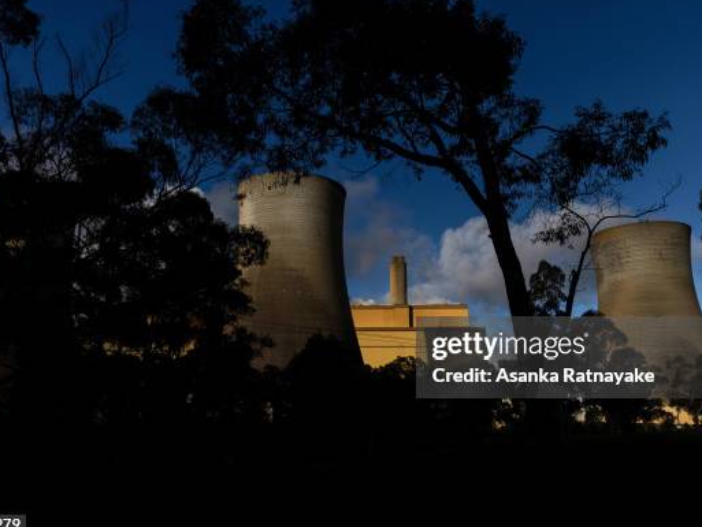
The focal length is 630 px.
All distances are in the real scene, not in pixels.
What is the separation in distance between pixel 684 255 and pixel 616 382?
8.39 metres

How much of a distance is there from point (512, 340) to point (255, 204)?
11015 millimetres

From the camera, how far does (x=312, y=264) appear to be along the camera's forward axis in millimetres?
22917

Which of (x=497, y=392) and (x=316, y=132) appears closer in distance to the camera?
(x=316, y=132)

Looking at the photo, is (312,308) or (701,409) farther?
(701,409)

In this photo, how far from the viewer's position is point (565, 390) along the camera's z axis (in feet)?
79.0

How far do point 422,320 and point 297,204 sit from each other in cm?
2013

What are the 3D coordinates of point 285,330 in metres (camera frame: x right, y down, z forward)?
(-2.37, 2.42, 22.79)

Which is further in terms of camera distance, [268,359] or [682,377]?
[682,377]

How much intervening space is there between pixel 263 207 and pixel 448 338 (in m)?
10.2

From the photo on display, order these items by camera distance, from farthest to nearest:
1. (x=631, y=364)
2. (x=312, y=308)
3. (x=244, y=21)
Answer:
(x=631, y=364)
(x=312, y=308)
(x=244, y=21)

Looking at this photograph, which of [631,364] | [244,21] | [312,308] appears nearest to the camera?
[244,21]

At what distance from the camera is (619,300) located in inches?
1220

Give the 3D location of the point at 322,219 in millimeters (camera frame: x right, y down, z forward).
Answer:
(-1076, -1626, 23518)

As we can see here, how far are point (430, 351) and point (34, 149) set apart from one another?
19182mm

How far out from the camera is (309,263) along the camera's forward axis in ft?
75.1

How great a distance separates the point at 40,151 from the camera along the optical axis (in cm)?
1273

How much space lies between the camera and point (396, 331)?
39985 millimetres

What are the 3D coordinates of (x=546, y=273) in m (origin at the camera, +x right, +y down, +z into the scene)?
(7.83, 0.38, 25.54)

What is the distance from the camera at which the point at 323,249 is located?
23393mm

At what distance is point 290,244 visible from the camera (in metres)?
22.8

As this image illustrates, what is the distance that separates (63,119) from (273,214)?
10.6 m

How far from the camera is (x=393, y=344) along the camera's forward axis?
39.9 m
